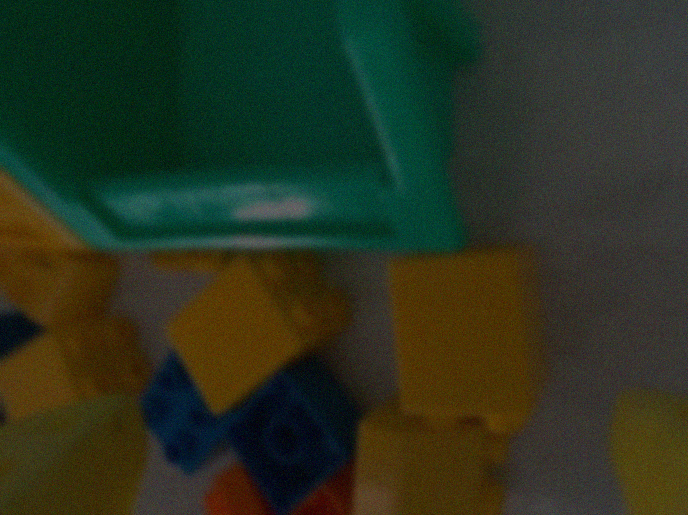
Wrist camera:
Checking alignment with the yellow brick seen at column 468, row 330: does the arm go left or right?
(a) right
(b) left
(a)
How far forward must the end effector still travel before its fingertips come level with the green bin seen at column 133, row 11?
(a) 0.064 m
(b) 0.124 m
(b)
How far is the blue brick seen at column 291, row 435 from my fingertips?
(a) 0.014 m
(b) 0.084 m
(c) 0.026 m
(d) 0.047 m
(b)
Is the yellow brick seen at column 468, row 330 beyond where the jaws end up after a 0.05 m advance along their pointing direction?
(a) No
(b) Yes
(a)
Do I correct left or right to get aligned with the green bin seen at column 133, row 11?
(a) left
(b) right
(a)
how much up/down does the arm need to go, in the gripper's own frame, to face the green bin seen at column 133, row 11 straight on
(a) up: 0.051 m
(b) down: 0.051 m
(a)
